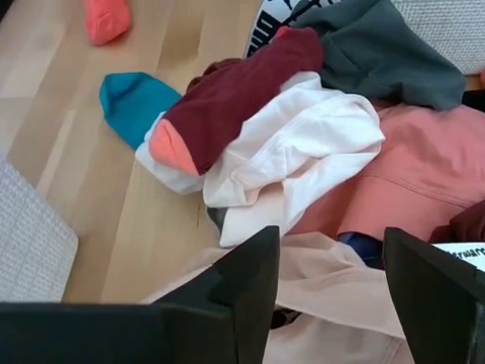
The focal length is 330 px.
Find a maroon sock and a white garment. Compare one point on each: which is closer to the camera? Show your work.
Maroon sock: pixel (244, 96), depth ~ 23.1 cm
White garment: pixel (299, 147), depth ~ 20.8 cm
Compare the depths: 20.8 < 23.1
Answer: white garment
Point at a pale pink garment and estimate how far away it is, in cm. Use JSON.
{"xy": [345, 288], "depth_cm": 18.5}
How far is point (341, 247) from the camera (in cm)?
20.7
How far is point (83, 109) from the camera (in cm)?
37.1
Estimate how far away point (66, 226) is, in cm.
26.5
